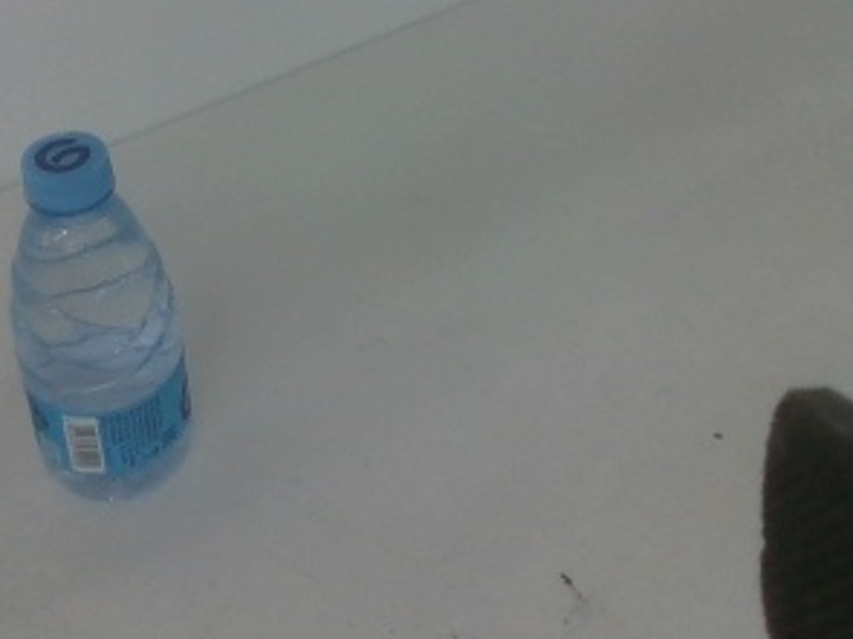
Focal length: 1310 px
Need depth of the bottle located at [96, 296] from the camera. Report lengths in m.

~0.479 m

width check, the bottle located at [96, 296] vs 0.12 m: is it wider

Nope

